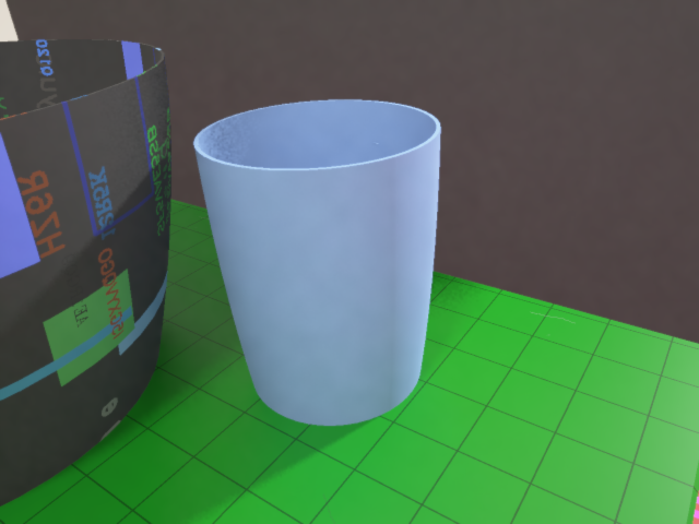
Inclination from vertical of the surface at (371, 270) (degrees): 2
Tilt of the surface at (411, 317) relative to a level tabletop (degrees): 86
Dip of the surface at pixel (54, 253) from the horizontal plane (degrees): 78
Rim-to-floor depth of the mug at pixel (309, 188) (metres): 0.109
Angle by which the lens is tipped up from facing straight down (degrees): 61
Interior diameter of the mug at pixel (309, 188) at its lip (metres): 0.092
